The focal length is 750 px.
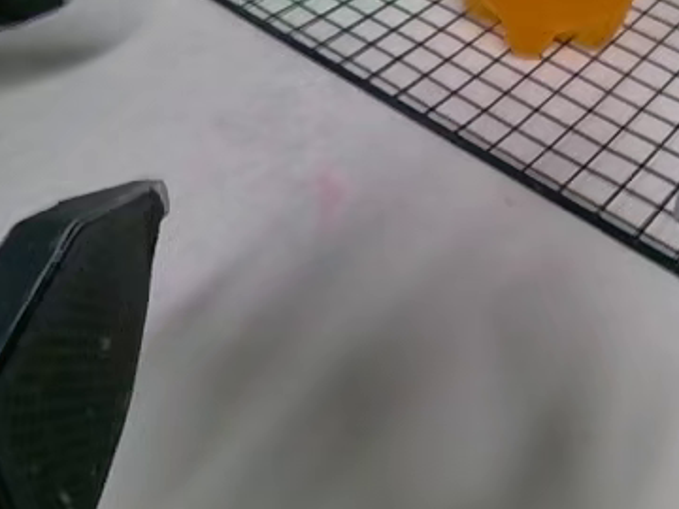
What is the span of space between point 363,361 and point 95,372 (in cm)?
11.3

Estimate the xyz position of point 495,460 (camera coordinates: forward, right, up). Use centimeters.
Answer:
(17.1, 3.5, -4.6)

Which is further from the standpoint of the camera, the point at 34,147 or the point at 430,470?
the point at 34,147

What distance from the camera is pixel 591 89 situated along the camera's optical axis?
248mm

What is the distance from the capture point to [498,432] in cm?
17.4

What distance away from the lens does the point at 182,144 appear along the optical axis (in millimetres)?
236

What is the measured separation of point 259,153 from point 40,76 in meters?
0.089

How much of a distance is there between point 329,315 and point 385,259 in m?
0.024

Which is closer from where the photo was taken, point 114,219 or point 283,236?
point 114,219

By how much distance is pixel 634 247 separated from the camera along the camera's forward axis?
207mm

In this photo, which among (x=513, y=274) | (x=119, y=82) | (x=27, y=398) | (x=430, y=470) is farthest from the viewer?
(x=119, y=82)

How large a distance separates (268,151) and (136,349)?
146 millimetres

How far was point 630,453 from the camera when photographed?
0.170 m

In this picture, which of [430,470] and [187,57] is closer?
[430,470]

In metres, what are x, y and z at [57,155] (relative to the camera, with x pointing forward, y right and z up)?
(0.233, -0.089, 0.031)

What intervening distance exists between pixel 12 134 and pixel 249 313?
0.107 m

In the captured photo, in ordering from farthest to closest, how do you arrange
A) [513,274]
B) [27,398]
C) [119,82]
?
[119,82]
[513,274]
[27,398]

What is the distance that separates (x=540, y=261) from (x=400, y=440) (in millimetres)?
65

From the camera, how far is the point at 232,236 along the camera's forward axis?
21.3 centimetres

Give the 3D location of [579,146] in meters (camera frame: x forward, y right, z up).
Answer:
(0.232, 0.076, 0.034)

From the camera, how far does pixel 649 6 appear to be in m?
0.274

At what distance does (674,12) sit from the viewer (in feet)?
0.893

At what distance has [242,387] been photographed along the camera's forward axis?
0.606 ft
